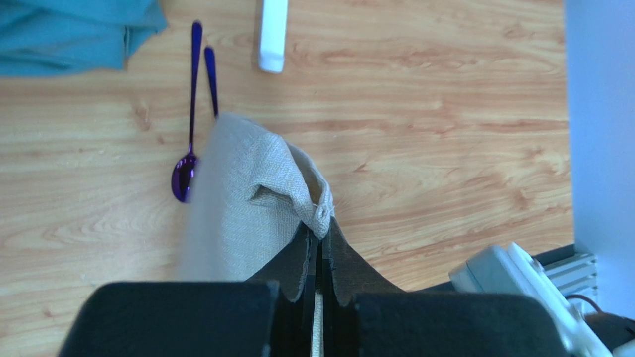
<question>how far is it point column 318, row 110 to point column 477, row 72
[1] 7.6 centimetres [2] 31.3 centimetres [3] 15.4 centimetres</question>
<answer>2</answer>
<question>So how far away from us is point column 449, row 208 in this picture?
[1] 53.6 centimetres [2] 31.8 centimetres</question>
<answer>1</answer>
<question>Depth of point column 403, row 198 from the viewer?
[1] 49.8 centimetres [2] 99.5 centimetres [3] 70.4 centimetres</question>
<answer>1</answer>
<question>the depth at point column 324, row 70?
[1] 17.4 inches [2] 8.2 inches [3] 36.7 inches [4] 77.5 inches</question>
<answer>1</answer>
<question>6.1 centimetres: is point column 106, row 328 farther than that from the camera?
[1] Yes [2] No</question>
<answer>2</answer>
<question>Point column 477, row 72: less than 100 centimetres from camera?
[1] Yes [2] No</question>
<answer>1</answer>
